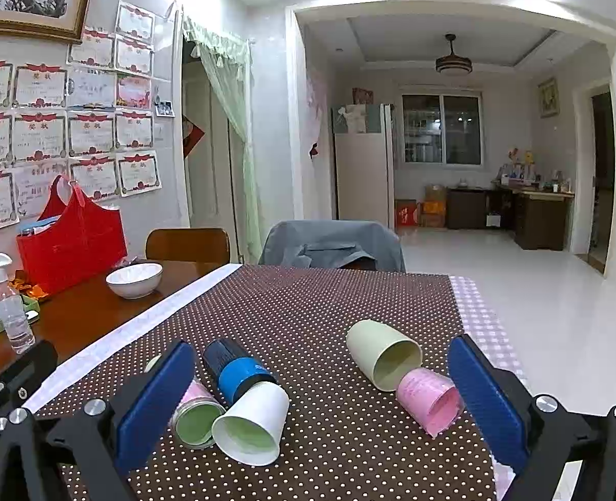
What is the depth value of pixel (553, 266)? roughly 2.64 metres
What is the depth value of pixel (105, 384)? roughly 0.40 metres
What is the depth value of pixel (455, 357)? roughly 0.10 metres
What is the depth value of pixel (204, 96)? roughly 2.33 metres
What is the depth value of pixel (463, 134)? roughly 4.42 metres
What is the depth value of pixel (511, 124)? roughly 4.08 metres
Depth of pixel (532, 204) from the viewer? roughly 3.10 metres
